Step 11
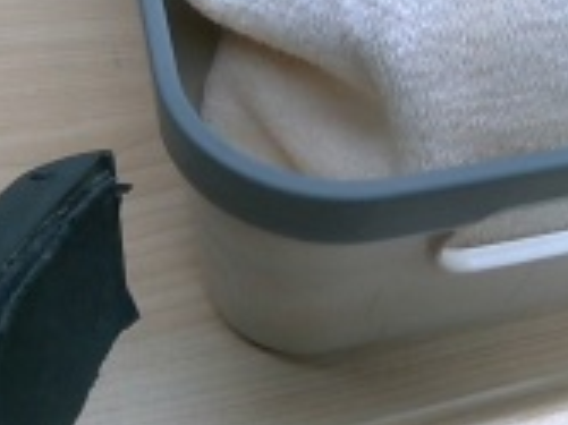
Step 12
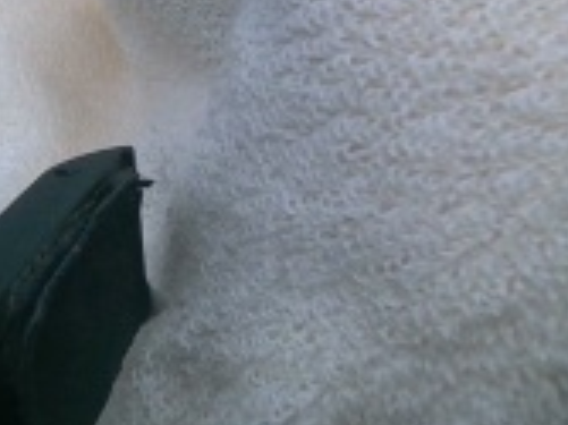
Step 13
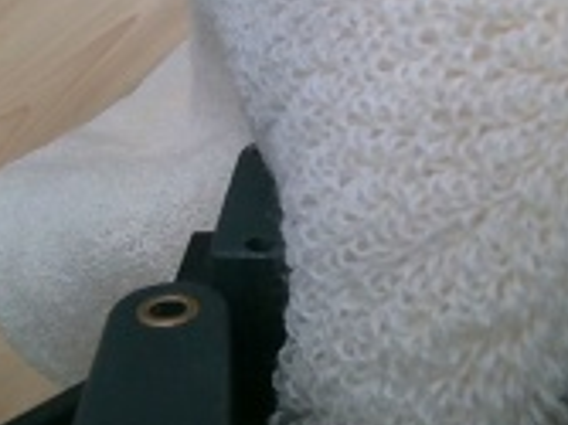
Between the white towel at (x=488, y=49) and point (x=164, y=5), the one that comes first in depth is the white towel at (x=488, y=49).
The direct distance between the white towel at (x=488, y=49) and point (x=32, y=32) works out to 358 mm.
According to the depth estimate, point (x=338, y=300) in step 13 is 72 mm from the camera.
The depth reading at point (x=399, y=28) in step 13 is 70 mm.
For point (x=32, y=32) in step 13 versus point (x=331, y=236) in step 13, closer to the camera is point (x=331, y=236) in step 13.
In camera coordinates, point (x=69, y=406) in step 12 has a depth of 75 mm.
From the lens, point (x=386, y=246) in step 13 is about 70 mm away.
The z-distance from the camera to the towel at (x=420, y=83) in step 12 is 73 mm.
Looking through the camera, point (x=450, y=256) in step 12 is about 73 mm away.
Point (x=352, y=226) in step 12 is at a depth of 78 mm.
